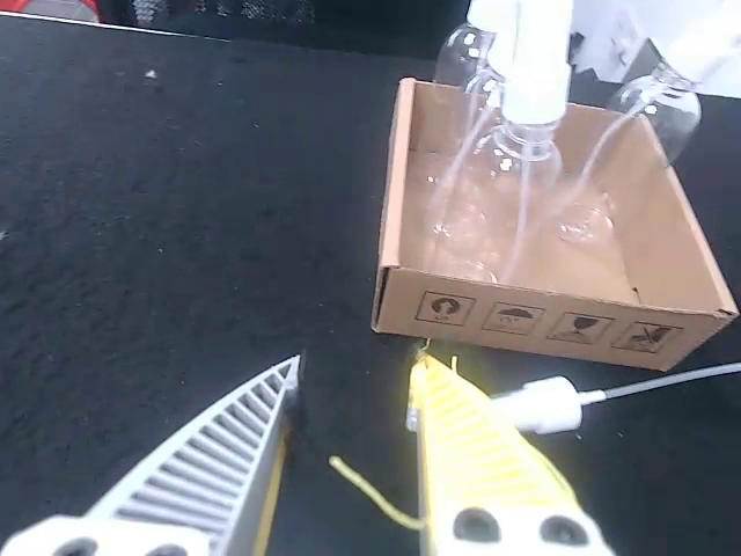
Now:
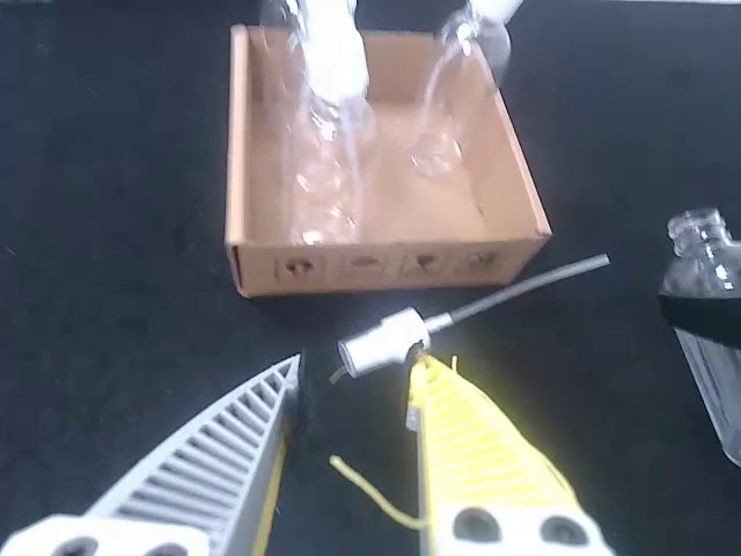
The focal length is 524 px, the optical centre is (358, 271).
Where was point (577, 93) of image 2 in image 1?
[739, 191]
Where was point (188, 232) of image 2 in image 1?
[326, 260]
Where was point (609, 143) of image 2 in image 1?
out of view
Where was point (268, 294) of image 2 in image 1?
[399, 333]
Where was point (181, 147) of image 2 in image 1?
[330, 183]
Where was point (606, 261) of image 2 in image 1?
out of view
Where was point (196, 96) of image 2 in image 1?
[349, 142]
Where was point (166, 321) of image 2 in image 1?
[293, 341]
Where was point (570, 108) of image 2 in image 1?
[732, 204]
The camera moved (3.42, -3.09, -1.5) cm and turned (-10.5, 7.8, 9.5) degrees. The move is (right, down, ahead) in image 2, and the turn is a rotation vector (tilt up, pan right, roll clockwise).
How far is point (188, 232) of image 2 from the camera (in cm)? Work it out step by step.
Match in image 1: (326, 260)
Lens distortion: small
Corrected for the turn = (326, 260) rotated by (10.5, -7.8, -9.5) degrees = (242, 173)
Disparity in y = 173 − 232 = -59 px
Pixels from centre = 173 − 271 = -98 px
Depth = (focal length × move down − pixels from centre × move ahead) / disparity = (524 × (-3.09) − (-98) × (-1.5)) / (-59) = (-1619.16 − 147) / (-59) = -1766.16 / (-59) = 29.9 cm
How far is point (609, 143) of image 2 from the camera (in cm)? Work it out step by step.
Match in image 1: out of view, so can't triangulate
Depth ≈ 37.4 cm
